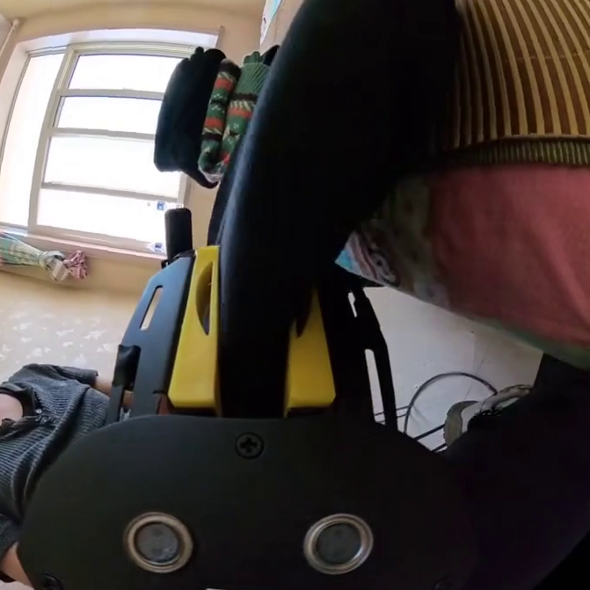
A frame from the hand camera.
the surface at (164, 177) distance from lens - 1574mm
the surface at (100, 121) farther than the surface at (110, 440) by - 1210mm
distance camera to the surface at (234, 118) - 425mm
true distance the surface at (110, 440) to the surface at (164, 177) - 2027mm
